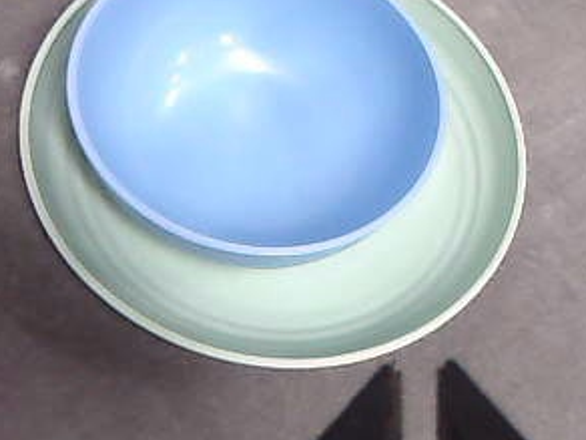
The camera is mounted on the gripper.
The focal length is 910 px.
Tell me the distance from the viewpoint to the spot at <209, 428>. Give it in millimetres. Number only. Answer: 339
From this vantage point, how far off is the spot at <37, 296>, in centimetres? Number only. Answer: 35.2
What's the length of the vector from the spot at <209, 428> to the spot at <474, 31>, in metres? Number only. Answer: 0.227
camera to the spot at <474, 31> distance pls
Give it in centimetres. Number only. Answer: 43.7
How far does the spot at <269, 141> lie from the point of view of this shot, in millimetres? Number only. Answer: 391
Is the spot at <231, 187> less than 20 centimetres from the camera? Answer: no
